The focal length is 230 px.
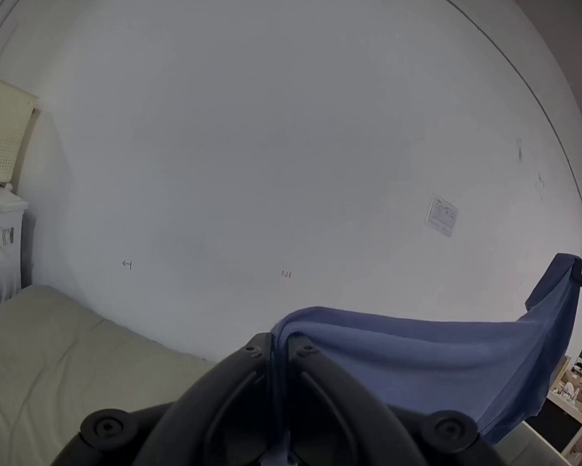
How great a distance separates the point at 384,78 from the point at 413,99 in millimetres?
181

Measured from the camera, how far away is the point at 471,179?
1051 millimetres

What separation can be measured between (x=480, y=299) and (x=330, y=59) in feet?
5.419

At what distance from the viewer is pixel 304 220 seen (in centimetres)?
91.6

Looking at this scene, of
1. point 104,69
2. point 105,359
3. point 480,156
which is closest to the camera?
point 105,359

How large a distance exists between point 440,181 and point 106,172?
1549mm

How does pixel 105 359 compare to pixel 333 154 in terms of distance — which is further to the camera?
pixel 333 154

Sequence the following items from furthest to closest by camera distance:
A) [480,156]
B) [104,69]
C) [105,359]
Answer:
[480,156] → [104,69] → [105,359]

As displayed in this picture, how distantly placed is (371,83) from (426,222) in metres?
0.709

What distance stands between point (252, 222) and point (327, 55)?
0.814 m

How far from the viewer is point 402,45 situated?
0.884 m

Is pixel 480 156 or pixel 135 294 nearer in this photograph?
pixel 135 294

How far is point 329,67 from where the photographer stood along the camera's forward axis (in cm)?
84.5

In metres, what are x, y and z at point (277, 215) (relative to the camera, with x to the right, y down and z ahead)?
(-0.053, -0.069, 0.894)

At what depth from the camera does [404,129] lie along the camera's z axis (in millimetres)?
943

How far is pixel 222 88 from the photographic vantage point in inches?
31.02

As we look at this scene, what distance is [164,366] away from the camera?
70.5cm

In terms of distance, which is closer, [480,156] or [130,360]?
[130,360]

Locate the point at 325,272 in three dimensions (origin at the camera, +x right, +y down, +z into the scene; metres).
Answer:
(0.145, 0.167, 0.960)

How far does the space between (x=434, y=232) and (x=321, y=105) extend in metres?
0.814

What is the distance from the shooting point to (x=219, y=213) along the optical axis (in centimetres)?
85.5

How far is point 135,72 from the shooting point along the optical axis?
0.701 meters

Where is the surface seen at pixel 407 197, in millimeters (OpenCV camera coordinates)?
(542, -166, 989)
